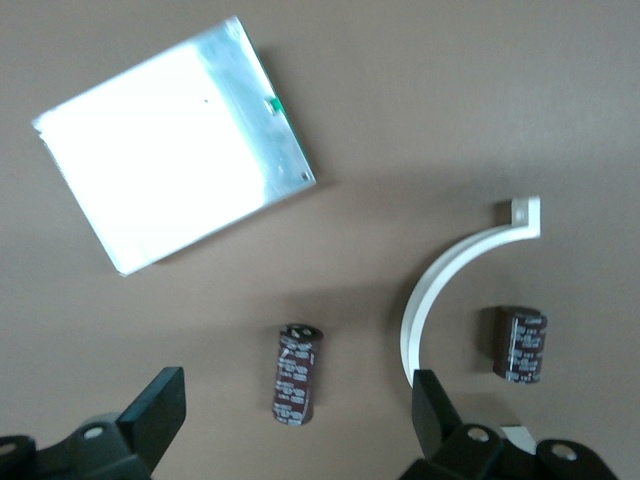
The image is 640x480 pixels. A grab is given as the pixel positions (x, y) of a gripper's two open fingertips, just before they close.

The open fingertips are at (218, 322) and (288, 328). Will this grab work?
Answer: No

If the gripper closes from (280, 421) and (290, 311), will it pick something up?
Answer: Yes

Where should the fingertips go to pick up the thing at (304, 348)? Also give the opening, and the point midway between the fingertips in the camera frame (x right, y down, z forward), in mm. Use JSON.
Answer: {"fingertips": [[261, 365], [329, 371]], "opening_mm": 48, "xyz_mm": [-19, 88, 275]}

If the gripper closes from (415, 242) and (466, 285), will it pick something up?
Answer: Yes

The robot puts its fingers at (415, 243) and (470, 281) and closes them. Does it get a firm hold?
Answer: Yes

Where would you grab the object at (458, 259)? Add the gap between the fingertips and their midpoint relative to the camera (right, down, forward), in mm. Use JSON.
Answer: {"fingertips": [[425, 249], [457, 278]], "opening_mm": 31, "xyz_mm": [82, 14, 268]}

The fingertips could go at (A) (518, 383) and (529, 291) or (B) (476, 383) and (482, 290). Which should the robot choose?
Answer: A

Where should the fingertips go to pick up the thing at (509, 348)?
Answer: [[462, 348], [557, 334]]

